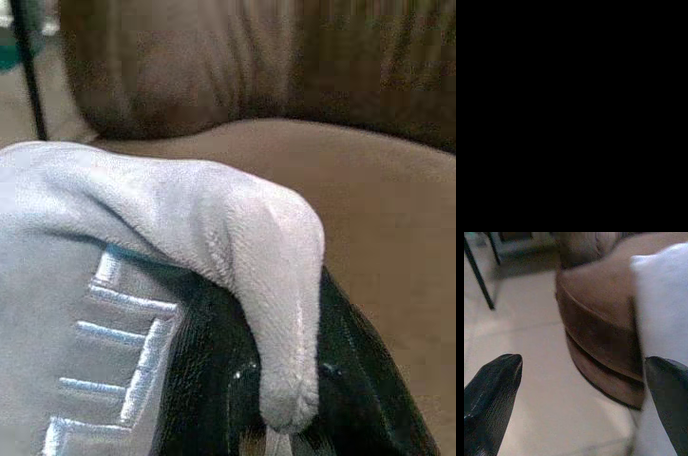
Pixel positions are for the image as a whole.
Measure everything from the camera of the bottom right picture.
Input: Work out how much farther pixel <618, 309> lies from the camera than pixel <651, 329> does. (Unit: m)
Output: 0.10
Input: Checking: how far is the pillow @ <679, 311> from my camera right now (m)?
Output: 0.22
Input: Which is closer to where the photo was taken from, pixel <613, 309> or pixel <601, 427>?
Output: pixel <613, 309>
